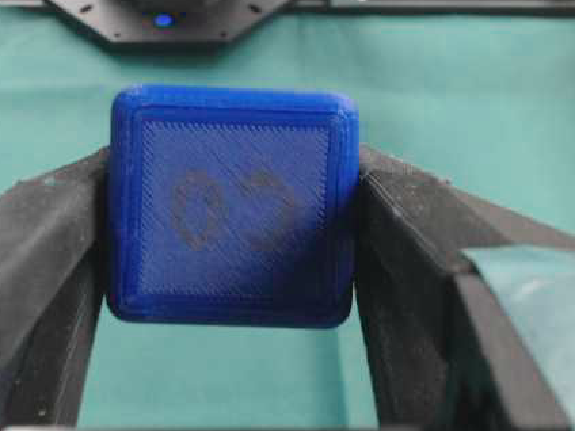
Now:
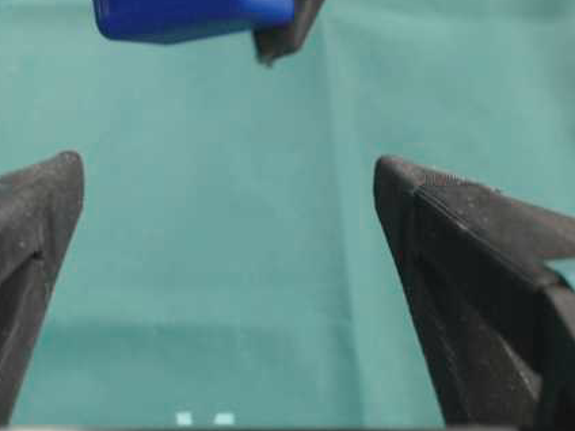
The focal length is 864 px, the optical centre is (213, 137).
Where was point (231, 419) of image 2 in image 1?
out of view
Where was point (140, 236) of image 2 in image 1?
[121, 345]
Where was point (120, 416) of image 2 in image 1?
out of view
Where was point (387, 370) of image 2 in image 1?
out of view
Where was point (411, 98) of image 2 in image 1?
hidden
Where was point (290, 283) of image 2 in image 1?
[281, 396]
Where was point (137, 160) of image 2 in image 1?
hidden
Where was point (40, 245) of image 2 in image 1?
on the gripper
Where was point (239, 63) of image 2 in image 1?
hidden
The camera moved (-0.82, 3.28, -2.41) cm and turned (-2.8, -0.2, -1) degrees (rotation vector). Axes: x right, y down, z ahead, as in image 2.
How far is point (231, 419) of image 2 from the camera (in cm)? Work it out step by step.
In image 1: out of view, so can't triangulate
Estimated depth ≈ 43.5 cm
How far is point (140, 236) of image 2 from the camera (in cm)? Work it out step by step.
In image 1: (121, 345)
Lens distortion: small
With the camera's turn undone = (121, 345) rotated by (2.8, 0.2, 1) degrees = (122, 299)
Parallax in y = 299 - 236 = 63 px
Pixels from centre = 299 - 137 = 162 px
Depth = (focal length * move down - pixels from centre * move ahead) / parallax = (864 * 3.28 - 162 * (-2.41)) / 63 = (2833.92 - (-390.42)) / 63 = 3224.34 / 63 = 51.2 cm
